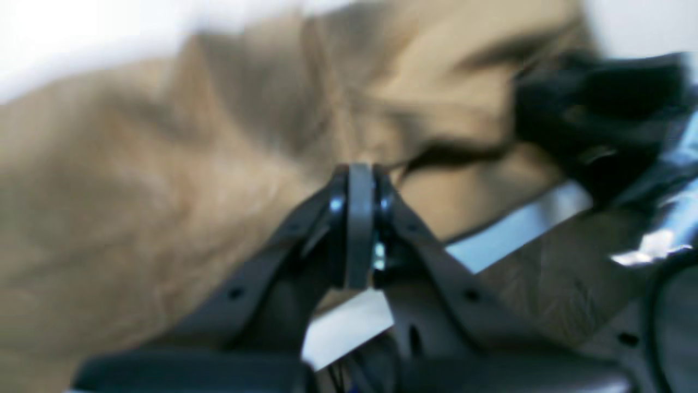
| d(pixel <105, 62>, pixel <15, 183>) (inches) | 2.6 |
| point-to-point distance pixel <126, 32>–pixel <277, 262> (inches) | 5.4 |
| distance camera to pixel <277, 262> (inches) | 2.8 |
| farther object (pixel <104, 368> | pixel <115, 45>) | pixel <115, 45> |
